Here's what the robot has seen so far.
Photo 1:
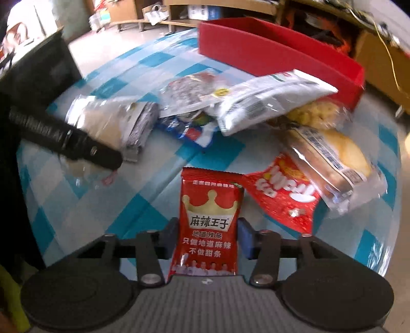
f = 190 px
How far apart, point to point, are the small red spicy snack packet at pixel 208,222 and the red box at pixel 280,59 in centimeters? roughly 24.1 centimetres
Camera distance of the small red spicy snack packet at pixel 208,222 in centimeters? roughly 13.5 centimetres
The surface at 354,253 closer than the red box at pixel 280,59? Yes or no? yes
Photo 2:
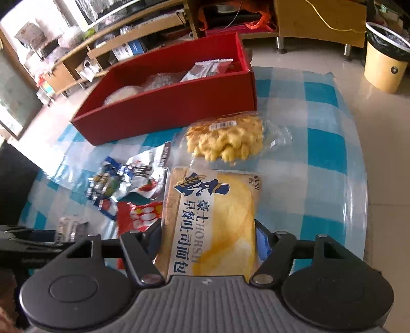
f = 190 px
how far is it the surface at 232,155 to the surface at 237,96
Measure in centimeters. roughly 7.7 centimetres
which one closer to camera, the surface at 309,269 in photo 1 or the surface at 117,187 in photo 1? the surface at 309,269 in photo 1
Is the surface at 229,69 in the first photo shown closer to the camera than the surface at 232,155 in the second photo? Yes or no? no
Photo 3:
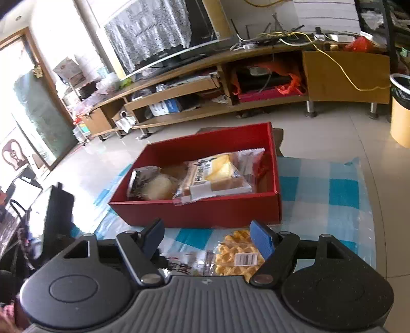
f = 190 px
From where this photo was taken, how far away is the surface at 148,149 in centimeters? roughly 43.5 centimetres
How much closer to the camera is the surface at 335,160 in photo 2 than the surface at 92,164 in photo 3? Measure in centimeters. 131.6 centimetres
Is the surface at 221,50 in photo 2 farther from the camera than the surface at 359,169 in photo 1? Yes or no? yes
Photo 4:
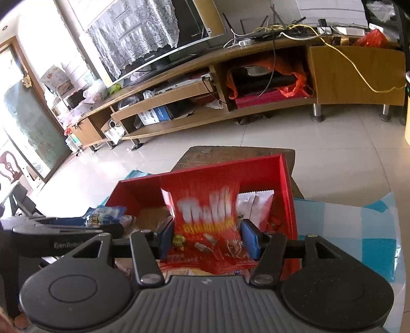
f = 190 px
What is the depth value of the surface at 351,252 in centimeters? roughly 16.5 centimetres
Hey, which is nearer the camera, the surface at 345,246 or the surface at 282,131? the surface at 345,246
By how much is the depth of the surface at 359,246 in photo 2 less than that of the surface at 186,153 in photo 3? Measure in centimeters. 28.2 centimetres
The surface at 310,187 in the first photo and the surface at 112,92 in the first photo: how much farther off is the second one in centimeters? roughly 11.2 centimetres
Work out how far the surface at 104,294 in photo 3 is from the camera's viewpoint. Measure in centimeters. roughly 4.4 centimetres
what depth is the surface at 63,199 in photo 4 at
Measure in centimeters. roughly 134.0 centimetres
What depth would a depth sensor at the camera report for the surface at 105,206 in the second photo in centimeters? roughly 22.1 centimetres
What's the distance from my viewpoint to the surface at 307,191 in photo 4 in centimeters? roughly 56.0 centimetres
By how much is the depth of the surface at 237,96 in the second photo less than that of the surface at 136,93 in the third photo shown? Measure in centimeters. 91.0 centimetres
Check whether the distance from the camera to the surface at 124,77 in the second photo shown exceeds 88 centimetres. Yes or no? no
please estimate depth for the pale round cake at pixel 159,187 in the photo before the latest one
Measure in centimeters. roughly 34.2 centimetres
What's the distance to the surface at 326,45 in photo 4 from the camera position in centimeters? roughly 45.2 centimetres
